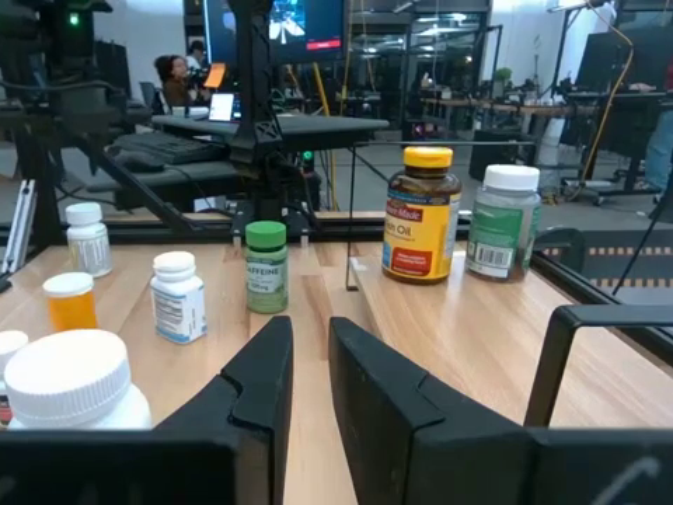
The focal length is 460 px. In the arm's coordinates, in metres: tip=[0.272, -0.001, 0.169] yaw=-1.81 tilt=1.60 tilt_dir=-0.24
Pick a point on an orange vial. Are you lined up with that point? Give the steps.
Orange vial: pixel (68, 288)
Going straight down, the gripper lands: below the picture
Error right in the picture ≈ -0.203 m
Error up in the picture ≈ 0.294 m
Picture right, in the arm's axes = (cos(yaw), sin(yaw)) = (cos(-1.81), sin(-1.81)) = (-0.237, -0.972)
Picture up, in the arm's axes = (-sin(yaw), cos(yaw)) = (0.972, -0.237)
Move = error right · picture right + error up · picture up = -0.203 · (-0.237, -0.972) + 0.294 · (0.972, -0.237) = (0.334, 0.128) m
Target = tip + move = (0.272, -0.001) + (0.334, 0.128) = (0.606, 0.127) m
Distance to move = √(0.334² + 0.128²) = 0.358 m
Lined up (within 0.02 m)? 0.358 ≥ 0.02, so no
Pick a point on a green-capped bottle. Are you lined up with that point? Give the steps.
Green-capped bottle: pixel (267, 232)
Going straight down, the gripper lands: below the picture
Error right in the picture ≈ -0.017 m
Error up in the picture ≈ 0.370 m
Picture right, in the arm's axes = (cos(yaw), sin(yaw)) = (cos(-1.81), sin(-1.81)) = (-0.237, -0.972)
Picture up, in the arm's axes = (-sin(yaw), cos(yaw)) = (0.972, -0.237)
Move = error right · picture right + error up · picture up = -0.017 · (-0.237, -0.972) + 0.370 · (0.972, -0.237) = (0.364, -0.071) m
Target = tip + move = (0.272, -0.001) + (0.364, -0.071) = (0.636, -0.072) m
Distance to move = √(0.364² + (-0.071)²) = 0.371 m
Lined up (within 0.02 m)? 0.371 ≥ 0.02, so no
